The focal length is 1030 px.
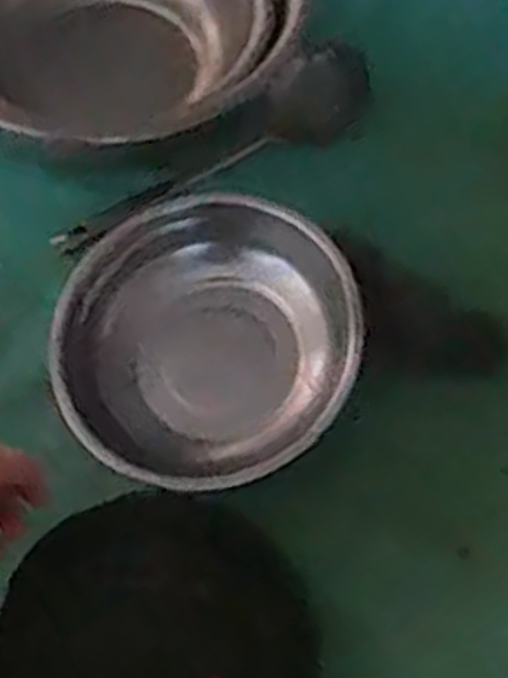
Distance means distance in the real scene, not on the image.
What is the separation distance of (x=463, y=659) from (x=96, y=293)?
0.382 metres

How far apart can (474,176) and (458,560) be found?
0.344 m

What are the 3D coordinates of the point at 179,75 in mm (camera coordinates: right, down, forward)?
(-71, -251, 978)

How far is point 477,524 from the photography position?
2.493ft

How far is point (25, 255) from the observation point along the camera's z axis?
0.870 metres

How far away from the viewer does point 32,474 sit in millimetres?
622

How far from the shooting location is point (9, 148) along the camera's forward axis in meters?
0.872

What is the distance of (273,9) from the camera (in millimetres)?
924

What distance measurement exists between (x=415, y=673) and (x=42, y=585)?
262 millimetres

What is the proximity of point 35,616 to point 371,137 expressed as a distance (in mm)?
499

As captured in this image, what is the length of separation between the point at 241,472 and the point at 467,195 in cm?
35.1

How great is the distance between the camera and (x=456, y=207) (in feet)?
2.942

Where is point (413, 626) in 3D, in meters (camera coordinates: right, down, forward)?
(0.112, 0.202, 0.729)

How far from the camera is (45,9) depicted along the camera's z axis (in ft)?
3.205

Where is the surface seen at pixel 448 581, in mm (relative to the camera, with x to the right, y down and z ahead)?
(138, 173, 741)

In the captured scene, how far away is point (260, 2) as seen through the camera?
3.080 feet

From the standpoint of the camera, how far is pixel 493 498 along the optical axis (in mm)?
769
